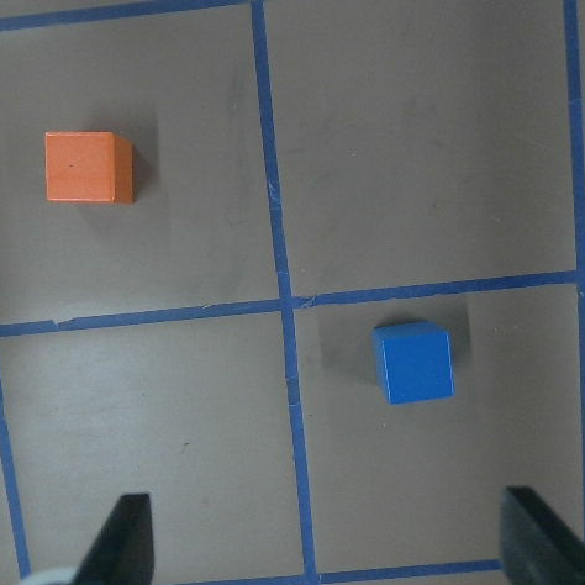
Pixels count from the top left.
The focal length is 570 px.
What advance is still needed to bring the fingertips level with the blue block at pixel (412,363)? In centimeters, please. Tell me briefly.
=> Estimated 25.6 centimeters.
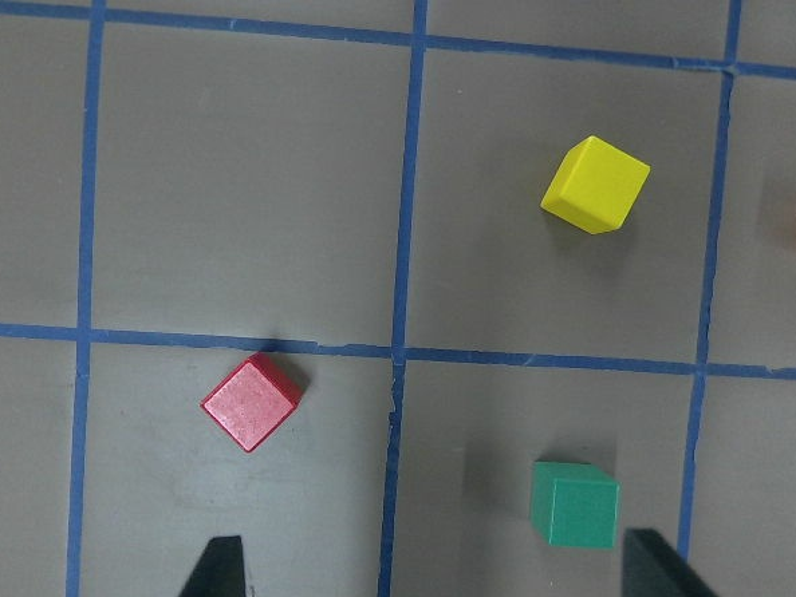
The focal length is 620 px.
What advance is still needed to bring the fingertips level with the red block at pixel (253,403)? In centimeters, please. Tell me briefly.
=> Estimated 26.8 centimeters.
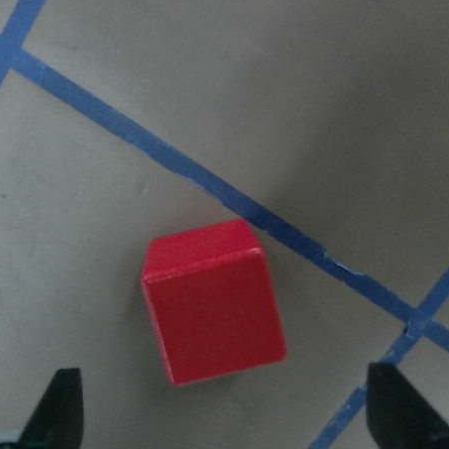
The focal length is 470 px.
What advance is still needed to bring the fingertips level with the red block at pixel (212,302)? In centimeters, please. Tell me briefly.
=> Estimated 2.4 centimeters.
